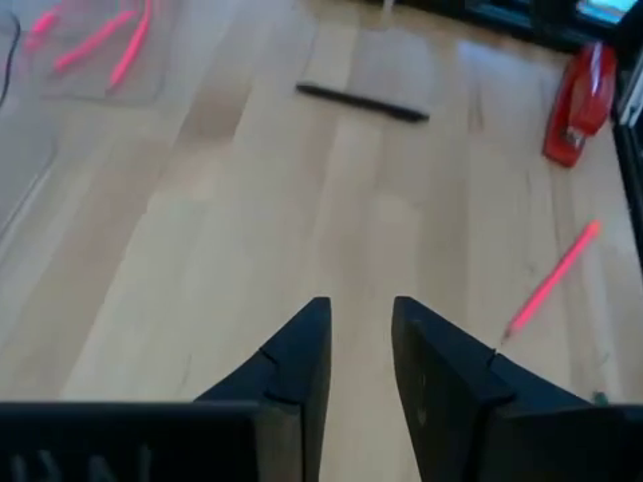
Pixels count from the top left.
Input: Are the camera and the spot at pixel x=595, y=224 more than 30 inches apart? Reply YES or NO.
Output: NO
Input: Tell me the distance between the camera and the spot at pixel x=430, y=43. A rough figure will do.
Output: 21 inches
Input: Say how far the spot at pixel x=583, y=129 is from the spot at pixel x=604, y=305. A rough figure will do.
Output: 7 inches
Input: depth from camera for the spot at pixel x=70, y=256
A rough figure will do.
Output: 13 inches
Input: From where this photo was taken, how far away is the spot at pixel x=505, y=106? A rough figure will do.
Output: 20 inches
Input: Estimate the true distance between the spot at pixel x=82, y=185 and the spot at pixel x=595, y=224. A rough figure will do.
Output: 19 inches
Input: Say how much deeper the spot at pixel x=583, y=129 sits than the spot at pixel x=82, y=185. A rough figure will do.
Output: 4 inches
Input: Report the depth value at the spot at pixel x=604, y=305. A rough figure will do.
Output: 16 inches
